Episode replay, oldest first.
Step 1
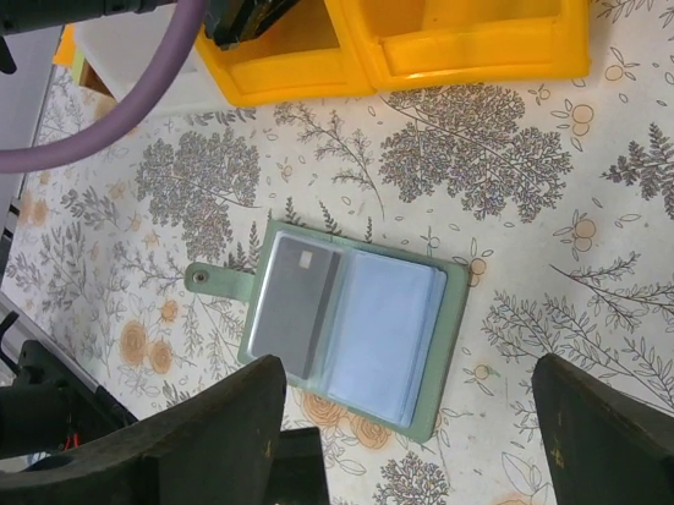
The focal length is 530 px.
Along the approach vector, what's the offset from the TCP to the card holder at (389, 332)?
Roughly 0.104 m.

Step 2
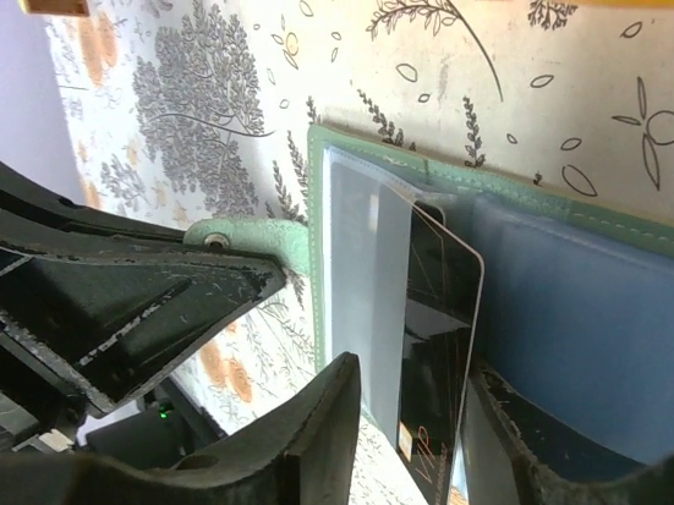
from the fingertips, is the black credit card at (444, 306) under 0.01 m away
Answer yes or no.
No.

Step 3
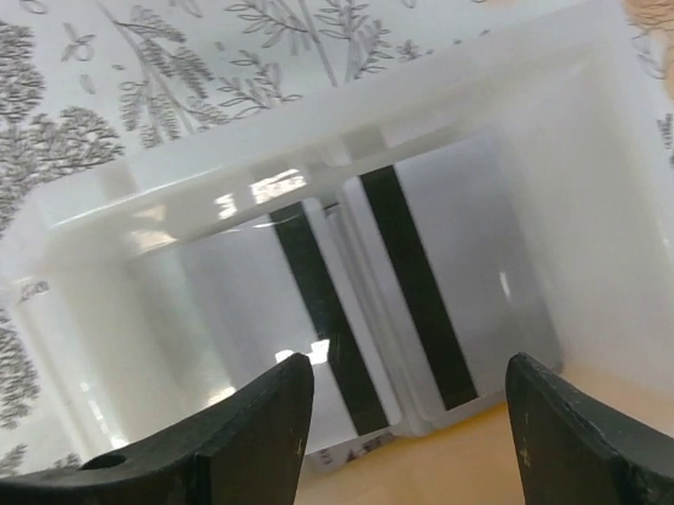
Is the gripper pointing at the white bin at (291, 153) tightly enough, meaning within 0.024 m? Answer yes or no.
No.

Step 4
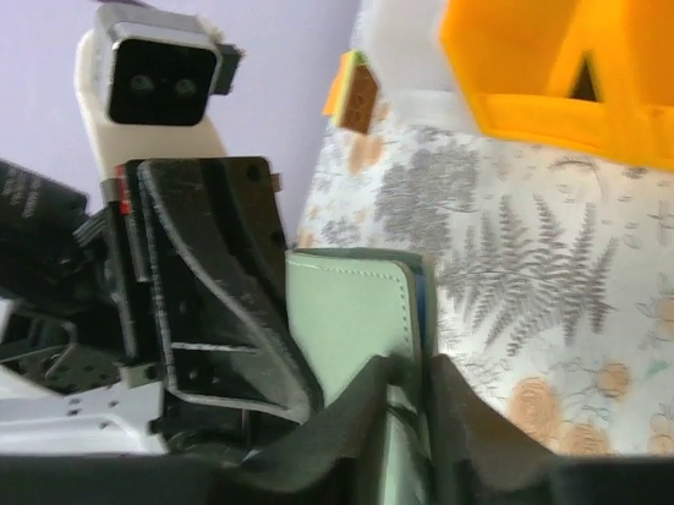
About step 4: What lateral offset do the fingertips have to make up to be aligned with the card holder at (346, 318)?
0.019 m to the left.

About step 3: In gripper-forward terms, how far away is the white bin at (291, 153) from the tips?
Roughly 0.025 m.

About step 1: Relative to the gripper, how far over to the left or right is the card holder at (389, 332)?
0.012 m to the left.

